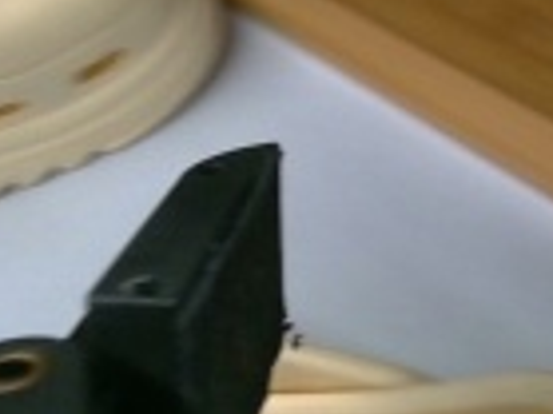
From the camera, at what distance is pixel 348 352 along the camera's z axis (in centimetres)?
24.8

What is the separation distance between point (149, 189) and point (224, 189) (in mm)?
215

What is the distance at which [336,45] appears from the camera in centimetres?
30.6

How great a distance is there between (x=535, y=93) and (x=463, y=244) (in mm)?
60

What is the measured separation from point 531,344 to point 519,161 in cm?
5.8

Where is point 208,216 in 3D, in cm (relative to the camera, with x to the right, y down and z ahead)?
(-0.6, 0.1, 8.6)

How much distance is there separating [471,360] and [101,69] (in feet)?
0.498

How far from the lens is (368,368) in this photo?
9.41 inches

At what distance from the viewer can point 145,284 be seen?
0.075m

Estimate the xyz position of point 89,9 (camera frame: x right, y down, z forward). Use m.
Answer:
(-0.057, -0.062, 0.281)

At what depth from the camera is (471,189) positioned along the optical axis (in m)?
0.267

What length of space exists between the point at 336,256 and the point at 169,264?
193 mm

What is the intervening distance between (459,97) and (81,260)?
0.133 metres

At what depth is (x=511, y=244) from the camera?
253 mm

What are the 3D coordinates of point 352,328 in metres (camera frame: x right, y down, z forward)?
(0.022, 0.035, 0.252)

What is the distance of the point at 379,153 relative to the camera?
285mm

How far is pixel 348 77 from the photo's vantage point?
307 mm

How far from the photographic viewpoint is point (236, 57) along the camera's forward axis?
329mm
